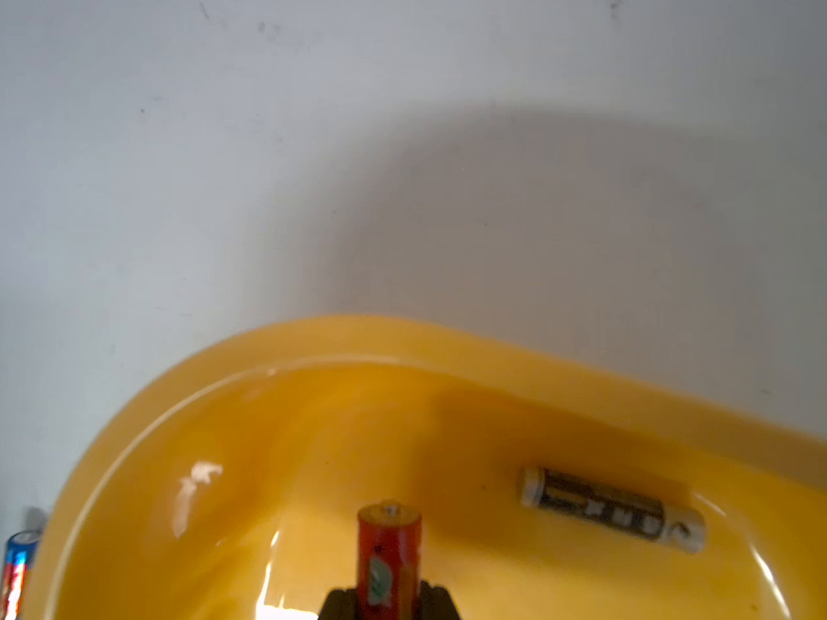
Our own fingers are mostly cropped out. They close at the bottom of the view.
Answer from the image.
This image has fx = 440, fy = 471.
remaining end effector advance to the black-and-silver battery at [612, 506] (millimetres): 17
left or right from the fingertips to the black-and-silver battery at [612, 506]: right
tool-frame up/down offset to the black-and-silver battery at [612, 506] (millimetres; use signs: + is down): -12
